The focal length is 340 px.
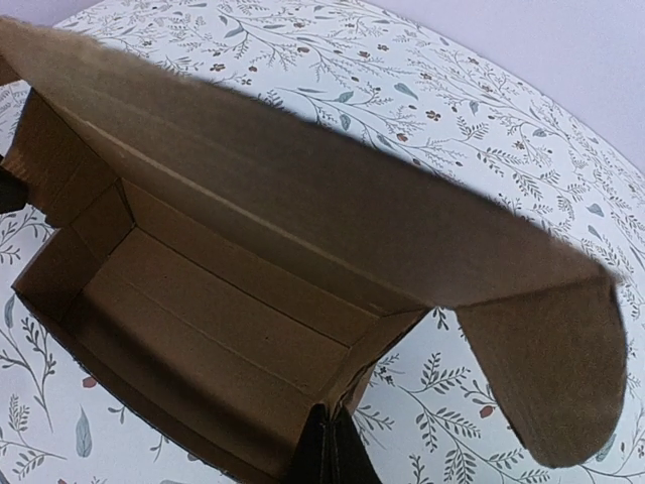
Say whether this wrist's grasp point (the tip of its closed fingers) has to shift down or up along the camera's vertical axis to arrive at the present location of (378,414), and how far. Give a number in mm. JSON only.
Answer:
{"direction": "down", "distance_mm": 49}

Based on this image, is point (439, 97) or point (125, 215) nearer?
point (125, 215)

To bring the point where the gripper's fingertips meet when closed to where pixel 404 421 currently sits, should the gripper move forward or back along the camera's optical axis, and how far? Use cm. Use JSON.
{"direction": "forward", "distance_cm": 8.7}

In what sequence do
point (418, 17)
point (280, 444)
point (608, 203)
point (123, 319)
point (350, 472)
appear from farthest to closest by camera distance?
point (418, 17) > point (608, 203) > point (123, 319) > point (280, 444) > point (350, 472)

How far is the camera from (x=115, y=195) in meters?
0.188

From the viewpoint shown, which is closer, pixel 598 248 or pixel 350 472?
pixel 350 472

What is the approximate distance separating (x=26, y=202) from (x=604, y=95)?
25.05 inches

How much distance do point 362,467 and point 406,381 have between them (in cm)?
14.4

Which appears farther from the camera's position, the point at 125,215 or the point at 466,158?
the point at 466,158

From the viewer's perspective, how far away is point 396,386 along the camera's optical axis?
19.1 cm

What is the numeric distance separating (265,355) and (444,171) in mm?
215

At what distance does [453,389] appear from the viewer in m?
0.193

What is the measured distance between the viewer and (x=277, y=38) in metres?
0.376

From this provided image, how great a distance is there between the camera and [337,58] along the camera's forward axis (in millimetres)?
364

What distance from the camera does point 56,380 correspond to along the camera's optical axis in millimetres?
157

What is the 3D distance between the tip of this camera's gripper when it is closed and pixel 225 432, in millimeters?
104

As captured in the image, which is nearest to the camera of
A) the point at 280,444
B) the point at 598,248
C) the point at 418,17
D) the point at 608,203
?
the point at 280,444

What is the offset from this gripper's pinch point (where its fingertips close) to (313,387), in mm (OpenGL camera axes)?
(-7, -30, -89)

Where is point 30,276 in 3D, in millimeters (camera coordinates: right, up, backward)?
(-173, -22, -151)

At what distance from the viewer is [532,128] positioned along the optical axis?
358 mm

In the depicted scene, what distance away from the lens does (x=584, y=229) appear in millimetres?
285

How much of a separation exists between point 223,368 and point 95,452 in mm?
98

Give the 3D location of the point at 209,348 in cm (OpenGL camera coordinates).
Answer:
(-6.6, -6.3, -18.5)

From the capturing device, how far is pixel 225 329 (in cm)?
19.2

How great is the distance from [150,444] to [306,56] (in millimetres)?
393

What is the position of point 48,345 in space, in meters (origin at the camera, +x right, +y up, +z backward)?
(-0.179, -0.069, -0.167)

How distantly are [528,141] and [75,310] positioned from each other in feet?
1.510
